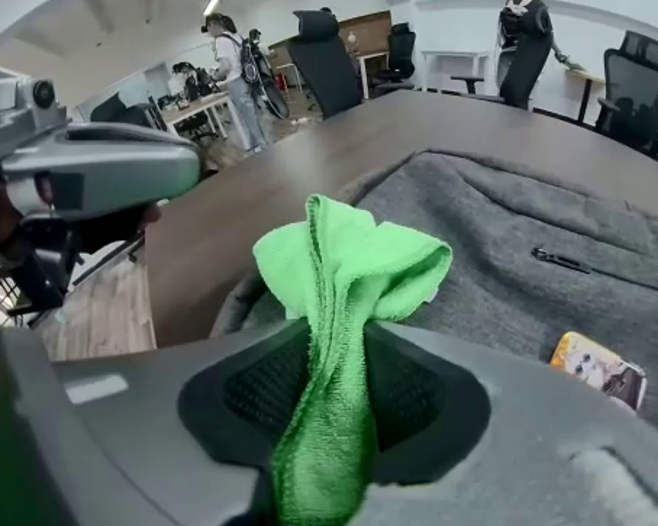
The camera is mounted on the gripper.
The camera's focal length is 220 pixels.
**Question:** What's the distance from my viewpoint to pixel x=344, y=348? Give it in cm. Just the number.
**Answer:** 9.6

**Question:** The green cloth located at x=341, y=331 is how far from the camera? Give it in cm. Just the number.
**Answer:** 9.4

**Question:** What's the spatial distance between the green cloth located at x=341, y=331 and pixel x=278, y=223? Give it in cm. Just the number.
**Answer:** 18.8

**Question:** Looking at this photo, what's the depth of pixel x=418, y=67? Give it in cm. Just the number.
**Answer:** 218.4

